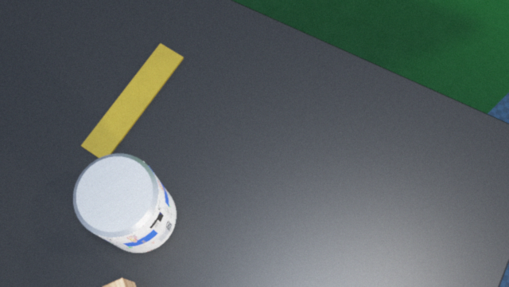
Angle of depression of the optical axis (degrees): 72
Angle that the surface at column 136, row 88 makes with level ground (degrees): 0
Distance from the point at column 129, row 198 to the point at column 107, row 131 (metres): 0.154
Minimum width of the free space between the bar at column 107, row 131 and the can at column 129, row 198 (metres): 0.036
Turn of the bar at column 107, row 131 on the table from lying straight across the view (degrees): 57
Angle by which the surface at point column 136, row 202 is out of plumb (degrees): 90
